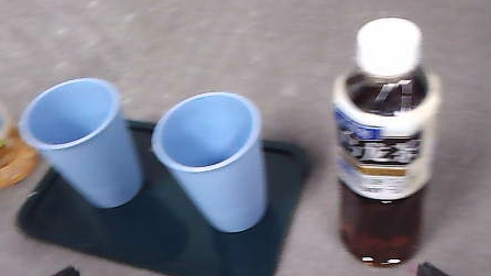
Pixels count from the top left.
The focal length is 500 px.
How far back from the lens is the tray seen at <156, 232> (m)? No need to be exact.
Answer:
0.45 meters
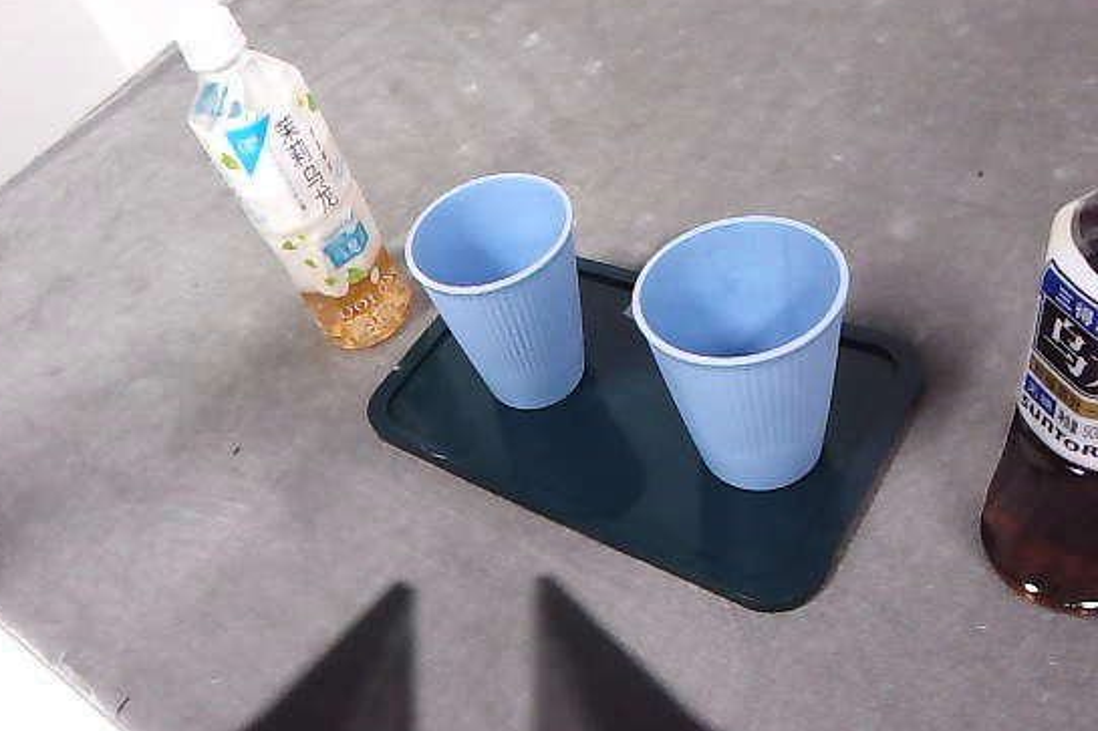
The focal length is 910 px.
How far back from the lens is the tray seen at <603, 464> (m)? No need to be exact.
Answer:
0.45 meters
